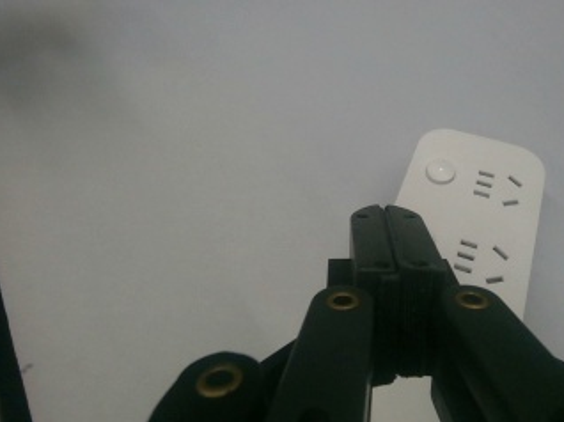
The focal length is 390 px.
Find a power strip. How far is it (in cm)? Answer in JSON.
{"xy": [472, 188], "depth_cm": 19.3}
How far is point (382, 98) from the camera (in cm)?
27.7
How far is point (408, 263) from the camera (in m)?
0.077
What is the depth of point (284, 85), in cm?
28.8
